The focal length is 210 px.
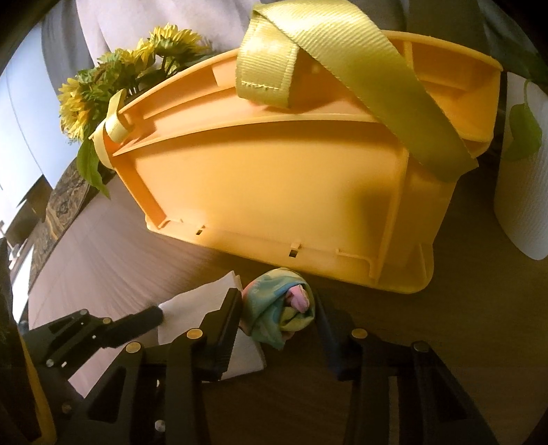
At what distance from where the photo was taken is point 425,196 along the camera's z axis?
77 mm

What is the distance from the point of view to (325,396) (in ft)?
0.289

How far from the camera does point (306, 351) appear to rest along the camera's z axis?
111 mm

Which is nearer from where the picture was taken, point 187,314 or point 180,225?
point 187,314

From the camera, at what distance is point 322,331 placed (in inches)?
3.27

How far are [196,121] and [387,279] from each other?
0.460 feet

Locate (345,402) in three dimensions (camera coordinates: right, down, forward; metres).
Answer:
(0.040, 0.099, 0.082)

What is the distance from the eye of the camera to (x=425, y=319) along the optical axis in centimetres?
10.2

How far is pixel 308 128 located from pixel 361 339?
85 mm

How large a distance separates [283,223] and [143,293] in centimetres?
15.2

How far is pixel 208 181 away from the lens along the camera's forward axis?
0.133m

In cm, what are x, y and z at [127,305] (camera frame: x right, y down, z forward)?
(-14.6, 7.9, 16.4)

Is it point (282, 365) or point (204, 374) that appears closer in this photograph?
point (204, 374)

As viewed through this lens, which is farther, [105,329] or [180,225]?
[180,225]

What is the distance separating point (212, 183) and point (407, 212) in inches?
4.49

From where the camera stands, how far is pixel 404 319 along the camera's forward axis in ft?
0.353

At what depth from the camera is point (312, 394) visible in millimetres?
91

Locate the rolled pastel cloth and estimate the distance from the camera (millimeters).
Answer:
[280,317], 96 millimeters
